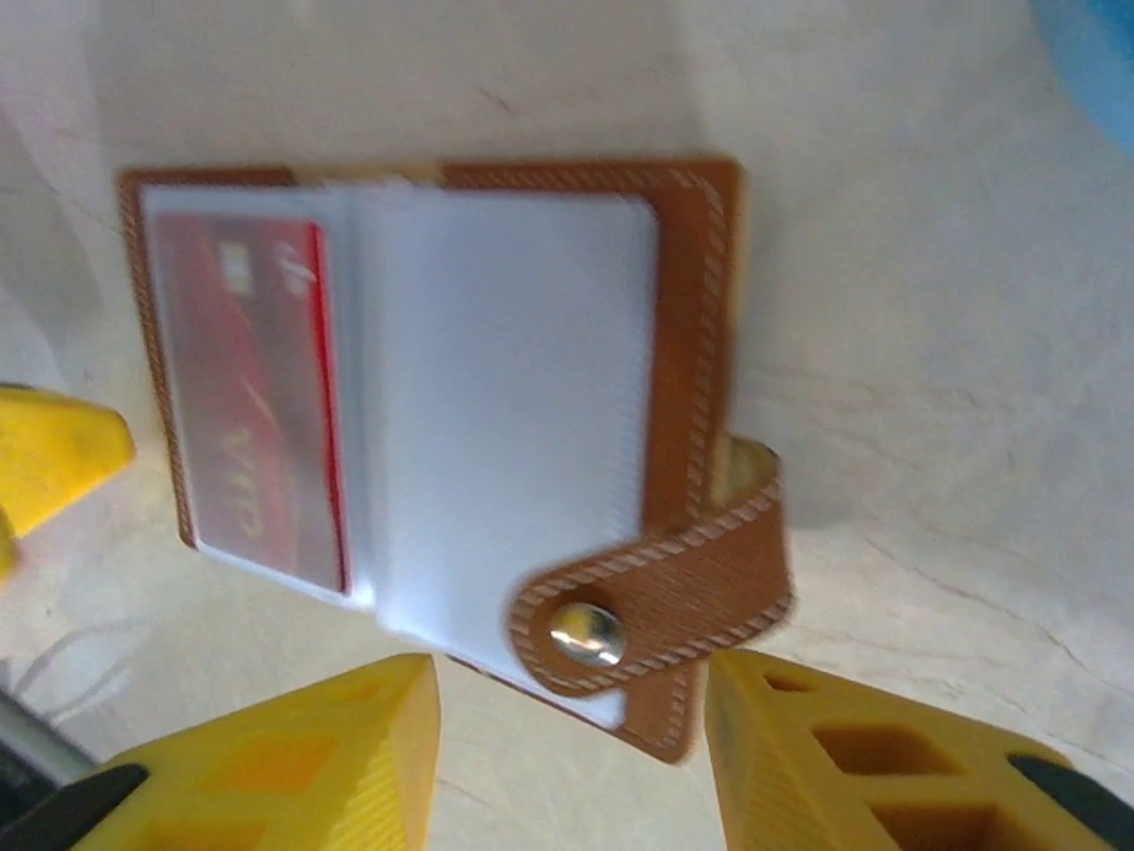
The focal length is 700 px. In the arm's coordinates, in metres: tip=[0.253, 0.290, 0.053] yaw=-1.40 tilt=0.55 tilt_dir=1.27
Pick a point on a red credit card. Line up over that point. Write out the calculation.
Red credit card: at (241, 279)
Where the gripper would land: (605, 652)
Gap right in the image: about -0.096 m
Gap up in the image: about 0.054 m
Image right, in the arm's axes = (cos(yaw), sin(yaw)) = (cos(-1.40), sin(-1.40)) = (0.170, -0.985)
Image up, in the arm's axes = (-sin(yaw), cos(yaw)) = (0.985, 0.170)
Move = gap right * image right + gap up * image up = -0.096 * (0.170, -0.985) + 0.054 * (0.985, 0.170) = (0.037, 0.104) m
New position = tip + move = (0.253, 0.290) + (0.037, 0.104) = (0.290, 0.394) m
Distance to move = sqrt(0.037^2 + 0.104^2) = 0.110 m
Already lined up (within 0.02 m)? 0.110 >= 0.02, so no
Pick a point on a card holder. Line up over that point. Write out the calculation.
Card holder: at (695, 584)
Where the gripper would land: (605, 652)
Gap right in the image: about 0.011 m
Gap up in the image: about 0.010 m
Image right, in the arm's axes = (cos(yaw), sin(yaw)) = (cos(-1.40), sin(-1.40)) = (0.170, -0.985)
Image up, in the arm's axes = (-sin(yaw), cos(yaw)) = (0.985, 0.170)
Move = gap right * image right + gap up * image up = 0.011 * (0.170, -0.985) + 0.010 * (0.985, 0.170) = (0.012, -0.009) m
New position = tip + move = (0.253, 0.290) + (0.012, -0.009) = (0.265, 0.281) m
Distance to move = sqrt(0.012^2 + (-0.009)^2) = 0.015 m
Already lined up (within 0.02 m)? 0.015 < 0.02, so yes
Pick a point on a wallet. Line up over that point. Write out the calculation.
Wallet: at (443, 376)
Where the gripper would land: (605, 652)
Gap right in the image: about -0.043 m
Gap up in the image: about 0.036 m
Image right, in the arm's axes = (cos(yaw), sin(yaw)) = (cos(-1.40), sin(-1.40)) = (0.170, -0.985)
Image up, in the arm's axes = (-sin(yaw), cos(yaw)) = (0.985, 0.170)
Move = gap right * image right + gap up * image up = -0.043 * (0.170, -0.985) + 0.036 * (0.985, 0.170) = (0.028, 0.048) m
New position = tip + move = (0.253, 0.290) + (0.028, 0.048) = (0.281, 0.338) m
Distance to move = sqrt(0.028^2 + 0.048^2) = 0.056 m
Already lined up (within 0.02 m)? 0.056 >= 0.02, so no
